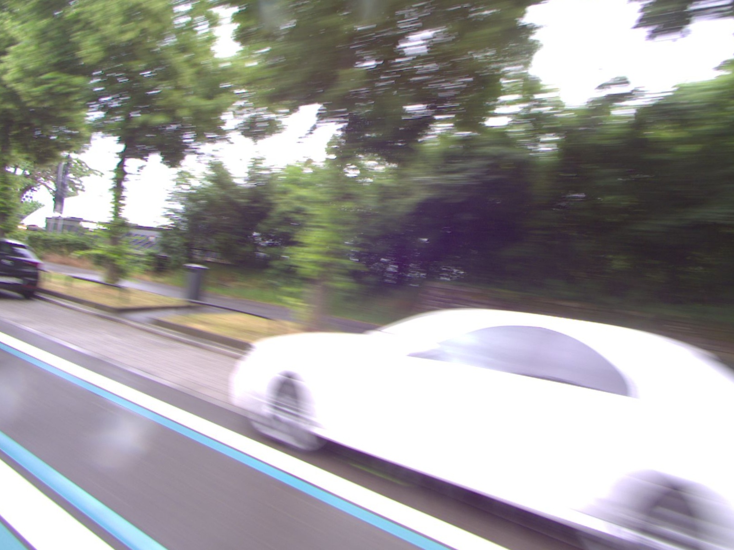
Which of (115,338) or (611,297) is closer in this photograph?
(115,338)

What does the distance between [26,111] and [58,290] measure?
8723 millimetres

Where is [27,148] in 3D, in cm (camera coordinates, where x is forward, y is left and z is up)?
(1781, 1278, 459)

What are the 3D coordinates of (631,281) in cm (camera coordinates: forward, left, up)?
(1123, -673, -16)

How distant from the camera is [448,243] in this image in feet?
51.8

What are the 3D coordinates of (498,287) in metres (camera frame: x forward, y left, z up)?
(13.88, -4.09, -0.38)

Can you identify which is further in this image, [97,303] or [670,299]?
[670,299]

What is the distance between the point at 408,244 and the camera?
1769 centimetres

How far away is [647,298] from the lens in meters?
10.6

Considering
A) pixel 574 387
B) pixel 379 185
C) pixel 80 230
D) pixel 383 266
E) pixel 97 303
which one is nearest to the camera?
pixel 574 387

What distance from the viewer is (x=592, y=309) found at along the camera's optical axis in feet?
36.0

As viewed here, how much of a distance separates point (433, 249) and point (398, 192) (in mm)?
2495

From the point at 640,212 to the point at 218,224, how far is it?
14.7 metres

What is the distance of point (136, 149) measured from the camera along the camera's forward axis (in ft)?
46.5

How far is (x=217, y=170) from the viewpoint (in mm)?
18443

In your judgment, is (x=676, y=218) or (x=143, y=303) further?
(x=143, y=303)

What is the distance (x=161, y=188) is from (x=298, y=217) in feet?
25.3

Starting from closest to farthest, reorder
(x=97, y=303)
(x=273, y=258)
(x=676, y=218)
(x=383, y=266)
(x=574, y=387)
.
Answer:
(x=574, y=387)
(x=676, y=218)
(x=97, y=303)
(x=273, y=258)
(x=383, y=266)

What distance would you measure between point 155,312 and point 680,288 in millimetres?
13256

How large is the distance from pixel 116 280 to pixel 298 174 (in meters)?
9.43

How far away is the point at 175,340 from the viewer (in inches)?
349

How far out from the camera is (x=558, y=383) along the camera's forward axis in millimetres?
4238

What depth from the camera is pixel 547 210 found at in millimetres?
13197
